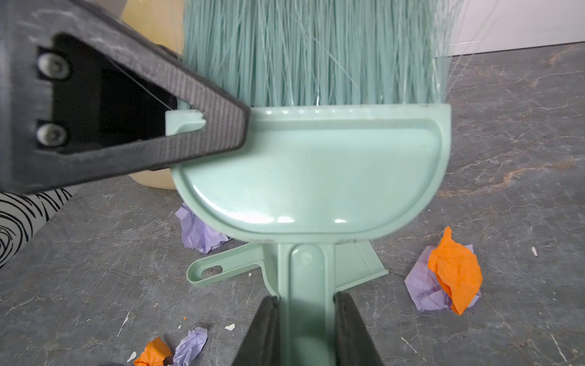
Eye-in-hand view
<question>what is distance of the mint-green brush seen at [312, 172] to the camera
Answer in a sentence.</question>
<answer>The mint-green brush seen at [312, 172] sits 97 millimetres from the camera.</answer>
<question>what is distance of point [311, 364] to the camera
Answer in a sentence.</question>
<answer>Point [311, 364] sits 94 millimetres from the camera.</answer>
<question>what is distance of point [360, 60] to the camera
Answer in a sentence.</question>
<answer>Point [360, 60] sits 102 millimetres from the camera.</answer>
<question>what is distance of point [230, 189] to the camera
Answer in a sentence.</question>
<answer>Point [230, 189] sits 101 millimetres from the camera.</answer>
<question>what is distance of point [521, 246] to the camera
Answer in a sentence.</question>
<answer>Point [521, 246] sits 233 millimetres from the camera.</answer>
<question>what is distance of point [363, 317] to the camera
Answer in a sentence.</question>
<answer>Point [363, 317] sits 241 millimetres from the camera.</answer>
